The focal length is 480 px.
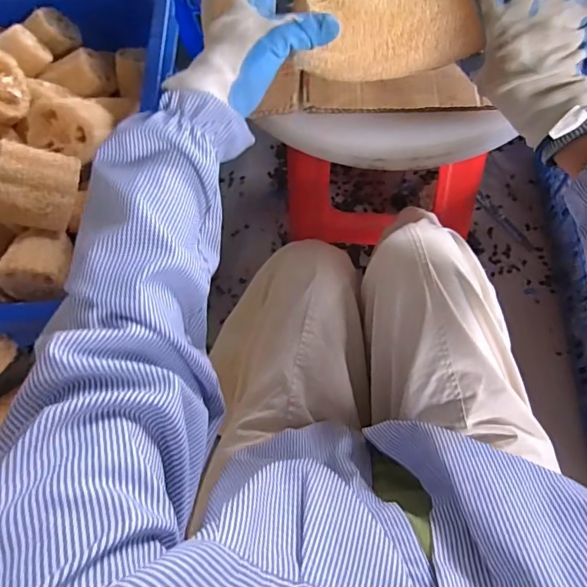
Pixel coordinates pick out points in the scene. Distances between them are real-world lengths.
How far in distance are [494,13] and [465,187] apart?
0.366 m

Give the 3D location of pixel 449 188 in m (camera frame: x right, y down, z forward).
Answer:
(0.244, -0.164, 0.700)

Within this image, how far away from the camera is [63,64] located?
0.773m

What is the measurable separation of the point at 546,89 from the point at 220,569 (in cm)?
40.0

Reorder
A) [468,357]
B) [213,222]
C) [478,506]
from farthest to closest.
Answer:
[468,357]
[213,222]
[478,506]

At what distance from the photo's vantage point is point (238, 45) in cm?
36.7

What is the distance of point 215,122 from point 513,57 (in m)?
0.246

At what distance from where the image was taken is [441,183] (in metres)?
0.692

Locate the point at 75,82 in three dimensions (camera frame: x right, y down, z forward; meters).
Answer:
(-0.341, -0.342, 0.778)

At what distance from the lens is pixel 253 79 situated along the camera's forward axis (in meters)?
0.382

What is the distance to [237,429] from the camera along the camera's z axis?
495mm

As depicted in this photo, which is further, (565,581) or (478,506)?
(478,506)

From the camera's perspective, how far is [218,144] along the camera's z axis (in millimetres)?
374

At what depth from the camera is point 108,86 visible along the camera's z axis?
0.823 meters

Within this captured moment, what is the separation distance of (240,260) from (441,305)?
64.0 cm

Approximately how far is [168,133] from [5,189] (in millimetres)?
357

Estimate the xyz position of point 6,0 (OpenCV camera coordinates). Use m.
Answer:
(-0.487, -0.510, 0.841)

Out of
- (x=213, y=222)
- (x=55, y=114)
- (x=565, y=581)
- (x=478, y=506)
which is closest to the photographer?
(x=565, y=581)

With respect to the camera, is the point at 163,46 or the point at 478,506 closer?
the point at 478,506

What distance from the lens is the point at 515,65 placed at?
359 mm

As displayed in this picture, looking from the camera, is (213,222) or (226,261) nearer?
(213,222)

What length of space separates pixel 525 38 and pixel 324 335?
33.4cm

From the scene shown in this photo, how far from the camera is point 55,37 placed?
798 millimetres
